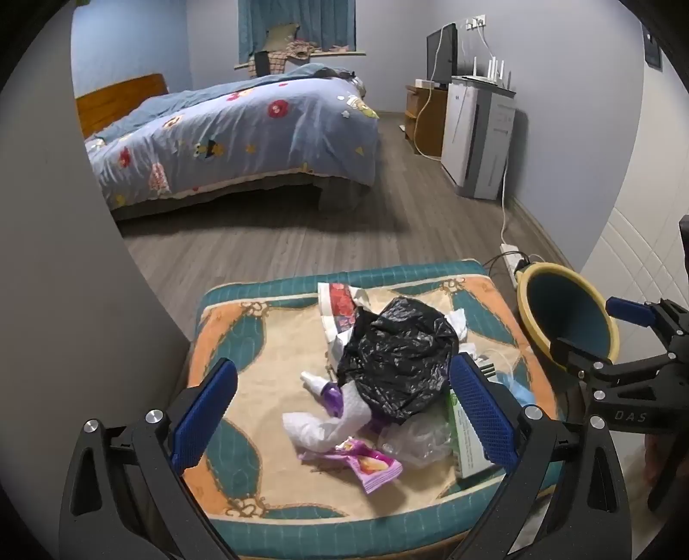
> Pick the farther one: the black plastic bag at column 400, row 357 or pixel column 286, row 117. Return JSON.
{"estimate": "pixel column 286, row 117"}
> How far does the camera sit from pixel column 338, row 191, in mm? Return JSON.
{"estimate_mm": 991}
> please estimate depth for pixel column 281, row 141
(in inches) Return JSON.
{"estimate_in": 32.5}
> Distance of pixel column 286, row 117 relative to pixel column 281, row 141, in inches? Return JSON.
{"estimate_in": 3.6}
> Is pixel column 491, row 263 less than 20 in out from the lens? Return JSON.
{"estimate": false}
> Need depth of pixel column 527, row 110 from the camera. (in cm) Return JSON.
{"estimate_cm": 81.1}
